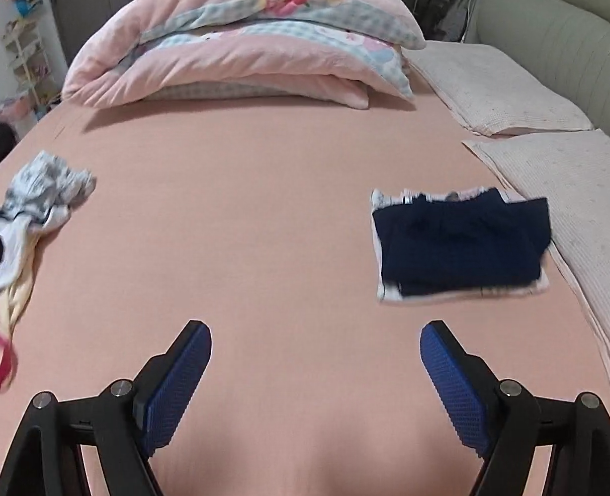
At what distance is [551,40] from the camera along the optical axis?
53.9 cm

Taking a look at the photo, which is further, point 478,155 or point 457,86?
point 457,86

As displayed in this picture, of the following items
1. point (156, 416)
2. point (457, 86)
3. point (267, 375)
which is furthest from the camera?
point (457, 86)

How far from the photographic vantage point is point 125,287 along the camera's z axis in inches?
14.18

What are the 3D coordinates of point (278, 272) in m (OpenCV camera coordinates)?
(-0.031, 0.029, 0.366)

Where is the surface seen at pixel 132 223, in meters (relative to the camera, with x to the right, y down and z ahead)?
(-0.270, -0.037, 0.433)

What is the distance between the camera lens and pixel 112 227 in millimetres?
431

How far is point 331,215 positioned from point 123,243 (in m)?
0.309

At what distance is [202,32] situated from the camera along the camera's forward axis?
0.536 metres

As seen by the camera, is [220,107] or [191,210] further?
[220,107]

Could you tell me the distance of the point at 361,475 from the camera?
221 mm

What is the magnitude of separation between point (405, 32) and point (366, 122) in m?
0.231

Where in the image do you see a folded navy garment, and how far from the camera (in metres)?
(462, 245), 0.338 metres

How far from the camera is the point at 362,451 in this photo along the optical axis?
236 millimetres

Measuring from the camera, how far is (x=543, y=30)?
0.557 metres

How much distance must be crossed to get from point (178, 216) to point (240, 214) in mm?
99

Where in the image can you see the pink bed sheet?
(244, 217)

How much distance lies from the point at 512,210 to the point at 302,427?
39.0cm

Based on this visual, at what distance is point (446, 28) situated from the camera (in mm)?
1365
